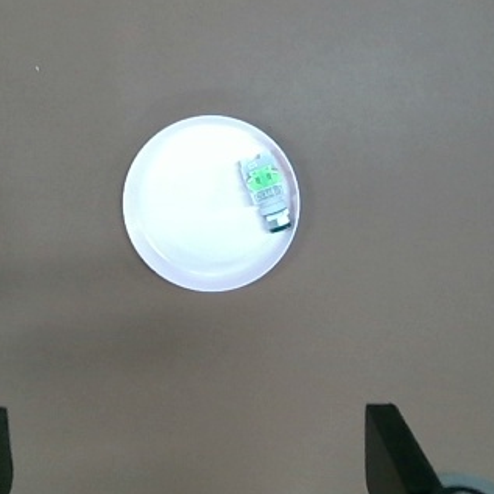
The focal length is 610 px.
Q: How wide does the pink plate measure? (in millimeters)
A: I'd estimate 185 mm.
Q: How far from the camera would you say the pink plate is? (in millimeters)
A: 643 mm, roughly.
